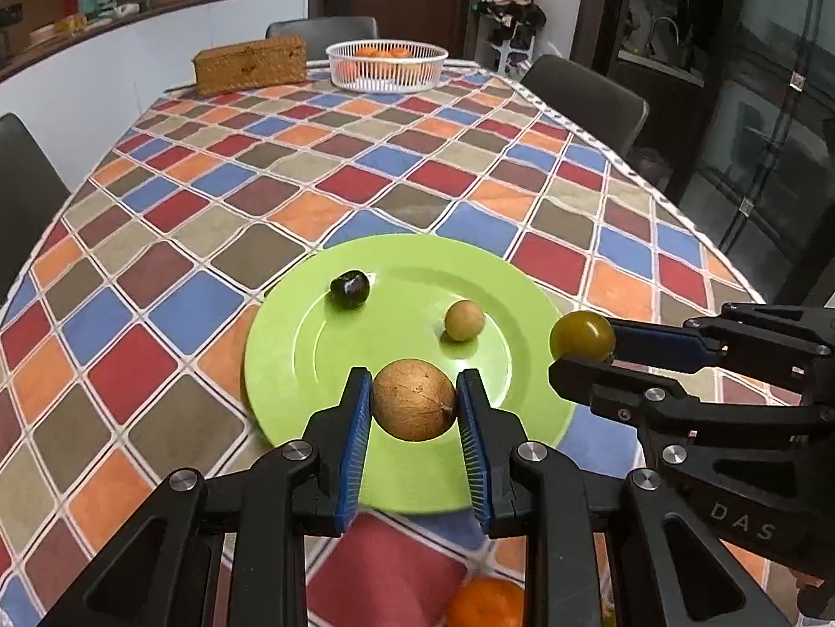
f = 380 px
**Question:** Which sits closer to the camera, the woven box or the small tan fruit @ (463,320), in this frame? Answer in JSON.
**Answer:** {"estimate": "small tan fruit"}

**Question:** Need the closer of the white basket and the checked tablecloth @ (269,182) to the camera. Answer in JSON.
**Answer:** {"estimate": "checked tablecloth"}

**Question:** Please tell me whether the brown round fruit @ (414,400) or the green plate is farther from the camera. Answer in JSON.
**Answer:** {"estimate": "green plate"}

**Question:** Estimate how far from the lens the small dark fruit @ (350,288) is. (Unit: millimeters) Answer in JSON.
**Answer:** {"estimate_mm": 267}

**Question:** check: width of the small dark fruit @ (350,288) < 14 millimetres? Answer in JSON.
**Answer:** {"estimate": false}

